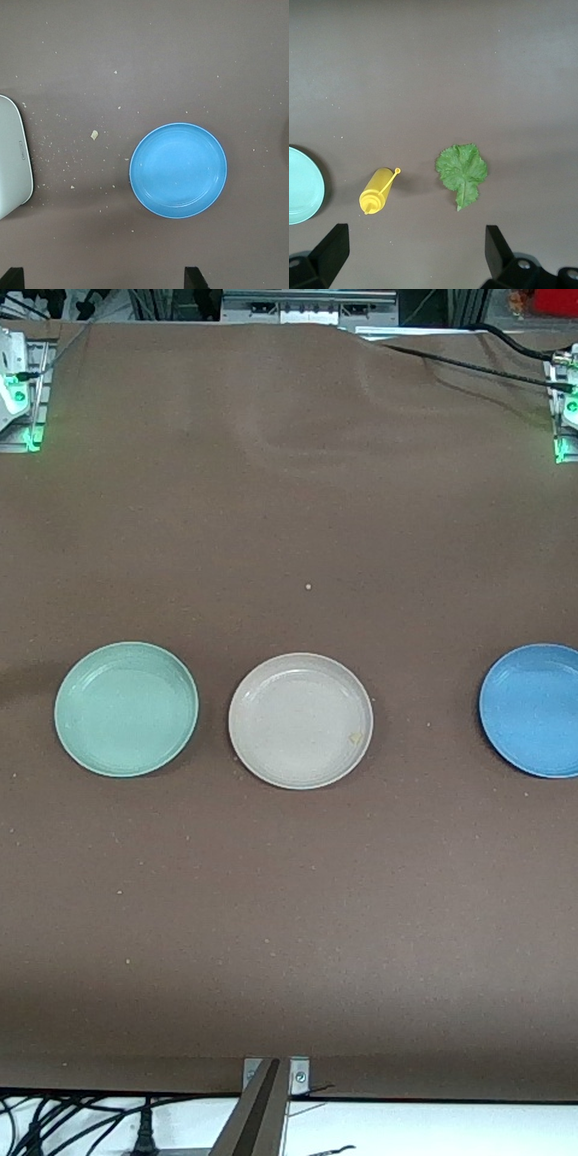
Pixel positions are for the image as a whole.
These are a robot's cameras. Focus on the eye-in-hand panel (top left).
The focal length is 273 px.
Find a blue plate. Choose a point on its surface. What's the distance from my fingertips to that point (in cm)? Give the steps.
Where the fingertips would meet: pixel (104, 272), depth ≈ 16.4 cm
Blue plate: pixel (178, 170), depth ≈ 57.1 cm
Forward = object depth − fingertip depth = 57.1 − 16.4 = 40.7 cm
Right of the fingertips ≈ 12.9 cm
Down from the fingertips ≈ -6.0 cm
Straight-line distance = √(forward² + right² + down²) = √(40.7² + 12.9² + (-6.0)²) = 43.1 cm
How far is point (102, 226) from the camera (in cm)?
60.1
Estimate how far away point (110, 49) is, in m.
0.53
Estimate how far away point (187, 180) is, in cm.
57.4
